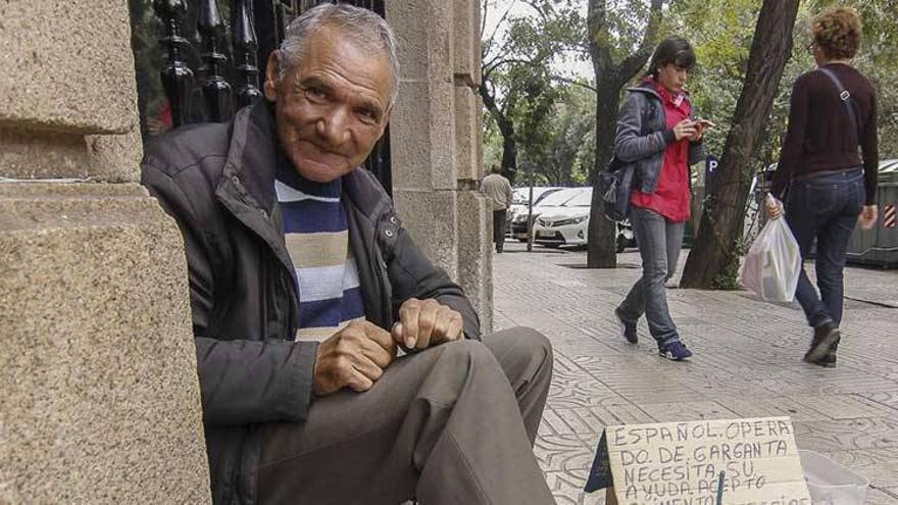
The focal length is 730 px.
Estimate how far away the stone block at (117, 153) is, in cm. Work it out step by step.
Edge pixels: (134, 123), (134, 182)
Physical span ≈ 10.1 cm
Apparent span = 182 - 123 = 59 px
Distance from the camera = focal length * physical span / apparent span = 730 * 10.1 / 59 = 125.0 cm
